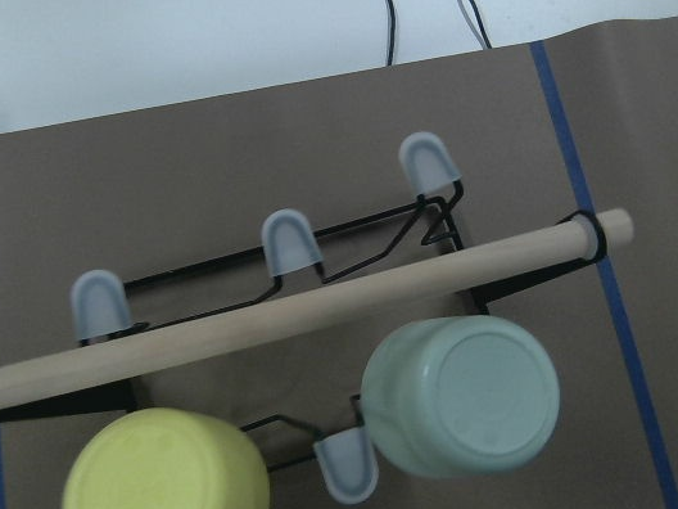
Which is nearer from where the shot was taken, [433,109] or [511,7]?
[433,109]

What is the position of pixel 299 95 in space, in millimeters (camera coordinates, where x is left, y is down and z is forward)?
(27, -110, 411)

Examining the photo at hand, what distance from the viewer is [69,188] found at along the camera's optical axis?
0.39 meters

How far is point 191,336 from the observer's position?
204 millimetres

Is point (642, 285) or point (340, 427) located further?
point (642, 285)

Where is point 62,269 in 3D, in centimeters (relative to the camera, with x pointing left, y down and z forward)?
(17.8, 0.9, 38.0)

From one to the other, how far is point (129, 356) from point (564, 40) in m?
0.38

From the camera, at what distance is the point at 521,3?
55.0cm

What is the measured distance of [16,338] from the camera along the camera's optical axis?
0.37 metres

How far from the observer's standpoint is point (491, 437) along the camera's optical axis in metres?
0.22

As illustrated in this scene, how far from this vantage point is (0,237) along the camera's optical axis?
1.252ft

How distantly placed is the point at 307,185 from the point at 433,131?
9.5 centimetres

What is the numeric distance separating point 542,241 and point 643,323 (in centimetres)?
22.8

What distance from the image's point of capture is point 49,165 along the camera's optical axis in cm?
39.3

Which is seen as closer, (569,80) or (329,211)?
(329,211)

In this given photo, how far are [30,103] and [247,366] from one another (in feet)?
1.03

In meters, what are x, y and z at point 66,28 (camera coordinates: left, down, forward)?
(0.239, -0.197, 0.514)

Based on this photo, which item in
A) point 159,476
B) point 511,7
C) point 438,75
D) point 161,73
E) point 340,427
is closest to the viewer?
point 159,476

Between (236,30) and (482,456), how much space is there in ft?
1.42

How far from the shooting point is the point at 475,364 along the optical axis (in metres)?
0.23

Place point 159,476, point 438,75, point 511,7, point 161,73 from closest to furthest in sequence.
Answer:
point 159,476, point 438,75, point 161,73, point 511,7

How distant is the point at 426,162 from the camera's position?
0.24 m

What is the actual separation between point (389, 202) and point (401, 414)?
0.626 feet
